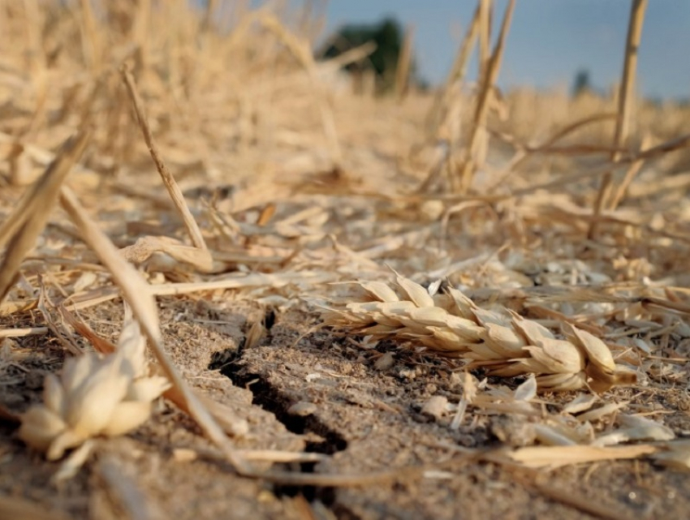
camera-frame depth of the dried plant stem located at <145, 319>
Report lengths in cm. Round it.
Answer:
About 19 cm
